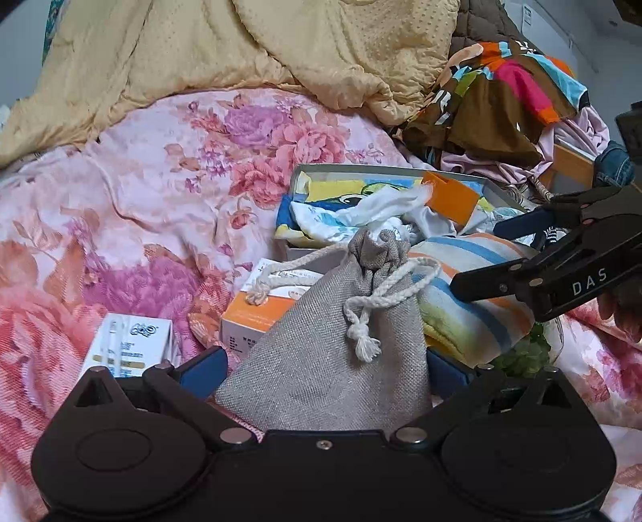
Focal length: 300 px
Guess how far the point at <272, 42> is from the lens. (in centimetres)
Answer:
55 cm
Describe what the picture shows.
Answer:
A black gripper with blue-tipped jaws is around a grey drawstring pouch on a bed with pink floral bedding, with small boxes, a tray of assorted items and piled fabrics nearby.
Which is closest to the camera between the point at <413, 190> and the point at <355, 386>?
Answer:
the point at <355, 386>
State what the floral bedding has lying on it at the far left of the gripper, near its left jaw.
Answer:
A small white box with dark printing lies on the floral bedding there.
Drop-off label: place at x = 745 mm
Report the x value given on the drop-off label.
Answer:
The drop-off label gives an x value of 745 mm.
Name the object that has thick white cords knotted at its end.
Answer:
It is a grey fabric drawstring pouch.
How far off is the point at <99, 227> from the grey drawstring pouch at pixel <333, 349>, in centimetres?
Answer:
26 cm
I want the one farther from the camera, the grey drawstring pouch at pixel <333, 349> or the point at <99, 227>.
Answer:
the point at <99, 227>
